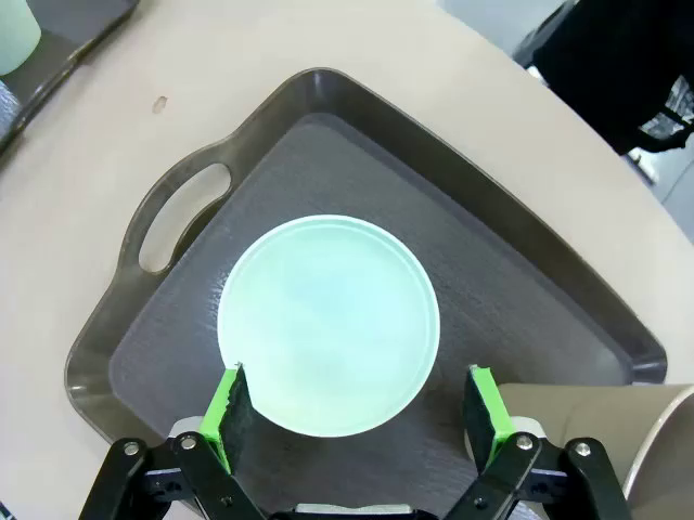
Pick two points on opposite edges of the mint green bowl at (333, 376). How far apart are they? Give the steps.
Physical span ≈ 11.1 cm
Opposite edges: (267, 234), (393, 416)
Span in the image = √((393 - 267)² + (416 - 234)²) = 221 px
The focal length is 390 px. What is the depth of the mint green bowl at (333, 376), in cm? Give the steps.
Depth = focal length · physical span / span in the image = 390 · 11.1 / 221 = 19.6 cm
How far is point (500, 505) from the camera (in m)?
0.07
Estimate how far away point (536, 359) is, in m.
0.26
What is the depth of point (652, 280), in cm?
29.2
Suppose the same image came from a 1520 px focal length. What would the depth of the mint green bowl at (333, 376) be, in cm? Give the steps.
Depth = focal length · physical span / span in the image = 1520 · 11.1 / 221 = 76.3 cm
